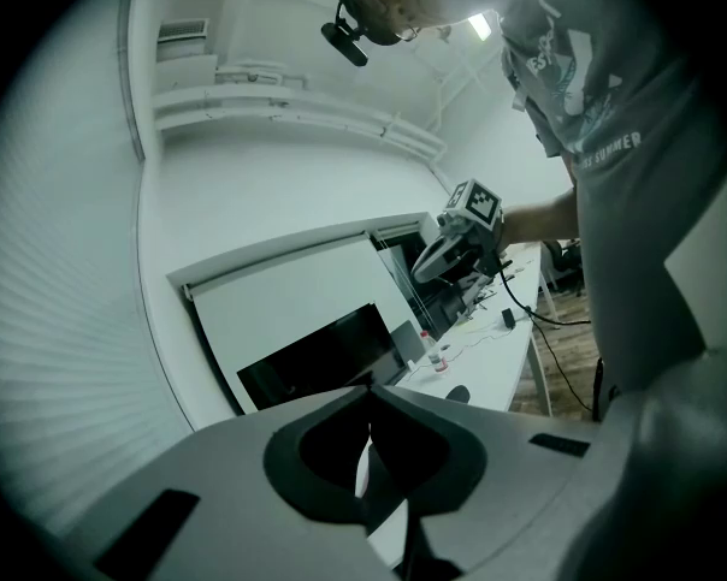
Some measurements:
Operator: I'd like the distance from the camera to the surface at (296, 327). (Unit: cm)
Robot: The surface at (296, 327) sits about 97.9 cm away.
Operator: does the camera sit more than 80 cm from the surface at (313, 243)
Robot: Yes.
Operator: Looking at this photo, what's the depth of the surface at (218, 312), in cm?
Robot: 82.9 cm or so.
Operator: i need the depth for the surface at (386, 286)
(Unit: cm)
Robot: Maybe 135.5 cm.
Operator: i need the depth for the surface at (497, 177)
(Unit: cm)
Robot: I'd estimate 199.7 cm.
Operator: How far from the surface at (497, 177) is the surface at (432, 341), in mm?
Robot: 2748 mm
